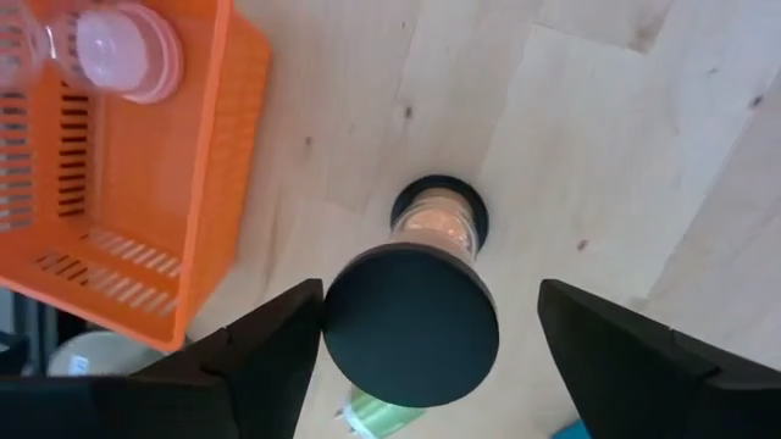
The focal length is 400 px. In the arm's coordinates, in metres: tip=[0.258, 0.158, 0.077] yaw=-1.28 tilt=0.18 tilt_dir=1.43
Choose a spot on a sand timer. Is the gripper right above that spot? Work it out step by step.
Sand timer: pixel (413, 333)
Where the gripper would land: (430, 292)
Offset right in the picture ≈ -0.002 m
Offset up in the picture ≈ -0.001 m
Picture right, in the arm's axes = (cos(yaw), sin(yaw)) = (cos(-1.28), sin(-1.28)) = (0.287, -0.958)
Picture up, in the arm's axes = (-sin(yaw), cos(yaw)) = (0.958, 0.287)
Move = offset right × picture right + offset up × picture up = -0.002 × (0.287, -0.958) + (-0.001) × (0.958, 0.287) = (-0.002, 0.002) m
Target = tip + move = (0.258, 0.158) + (-0.002, 0.002) = (0.256, 0.160) m
Distance to move = √((-0.002)² + 0.002²) = 0.003 m
Lined up (within 0.02 m)? 0.003 < 0.02, so yes
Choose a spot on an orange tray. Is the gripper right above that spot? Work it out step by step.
Orange tray: pixel (239, 146)
Where the gripper would land: (430, 292)
Offset right in the picture ≈ -0.088 m
Offset up in the picture ≈ 0.035 m
Picture right, in the arm's axes = (cos(yaw), sin(yaw)) = (cos(-1.28), sin(-1.28)) = (0.287, -0.958)
Picture up, in the arm's axes = (-sin(yaw), cos(yaw)) = (0.958, 0.287)
Move = offset right × picture right + offset up × picture up = -0.088 × (0.287, -0.958) + 0.035 × (0.958, 0.287) = (0.008, 0.094) m
Target = tip + move = (0.258, 0.158) + (0.008, 0.094) = (0.266, 0.252) m
Distance to move = √(0.008² + 0.094²) = 0.094 m
Lined up (within 0.02 m)? 0.094 ≥ 0.02, so no
